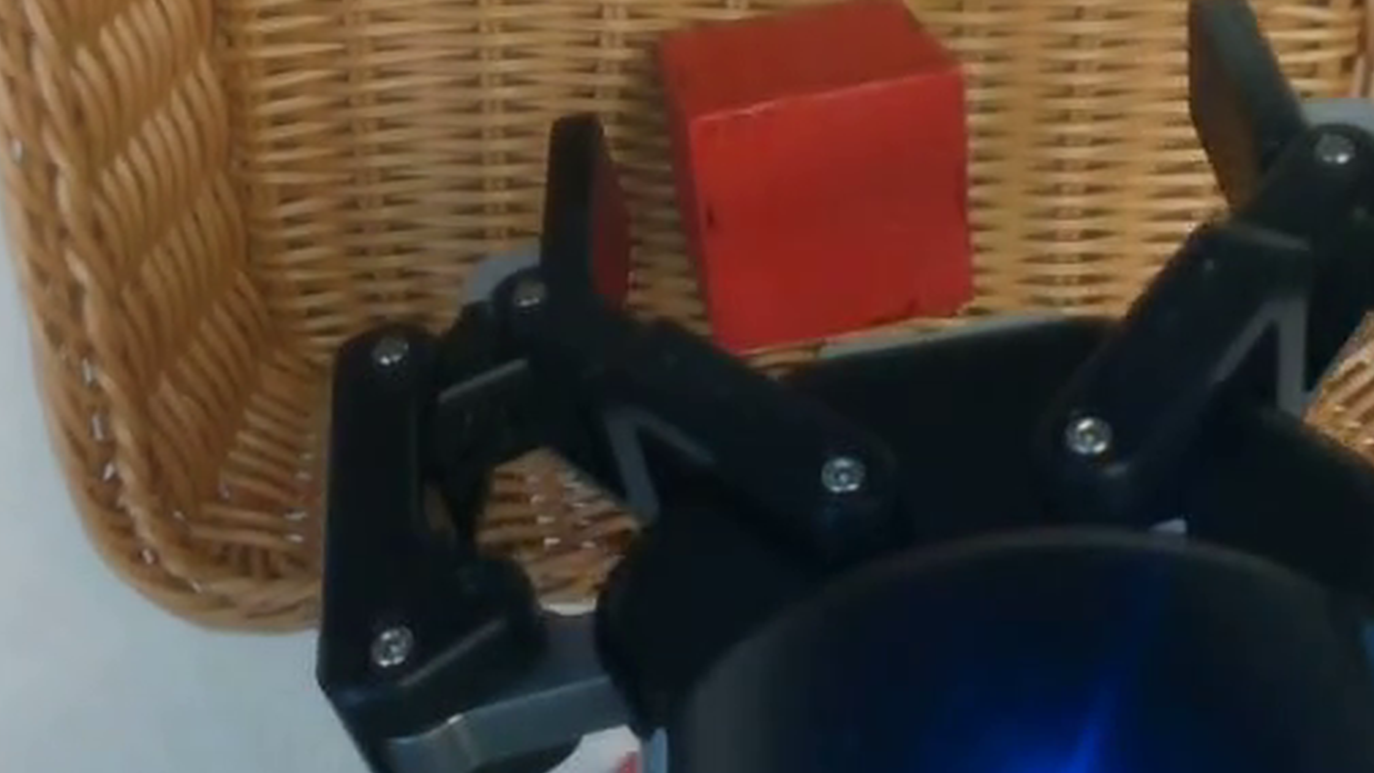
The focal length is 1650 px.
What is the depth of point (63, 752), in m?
0.407
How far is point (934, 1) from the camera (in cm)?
34.5
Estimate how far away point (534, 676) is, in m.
0.148
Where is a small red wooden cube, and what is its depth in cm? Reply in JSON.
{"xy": [820, 142], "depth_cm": 29.5}
